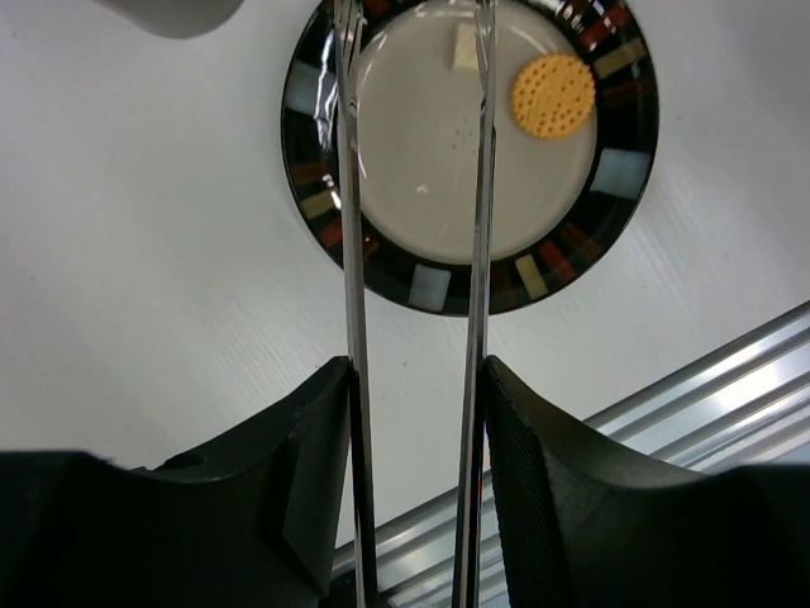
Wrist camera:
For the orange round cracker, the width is five centimetres.
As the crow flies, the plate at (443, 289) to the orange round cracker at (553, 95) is thirteen centimetres.
